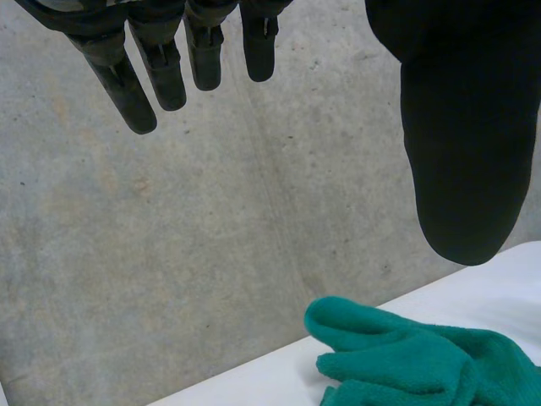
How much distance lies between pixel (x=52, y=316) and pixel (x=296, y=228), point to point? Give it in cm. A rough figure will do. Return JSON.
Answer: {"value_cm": 50}
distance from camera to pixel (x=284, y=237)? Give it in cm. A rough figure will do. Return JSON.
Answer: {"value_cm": 72}
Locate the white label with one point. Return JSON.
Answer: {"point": null}
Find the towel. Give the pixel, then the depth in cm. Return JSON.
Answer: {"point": [423, 359], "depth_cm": 36}
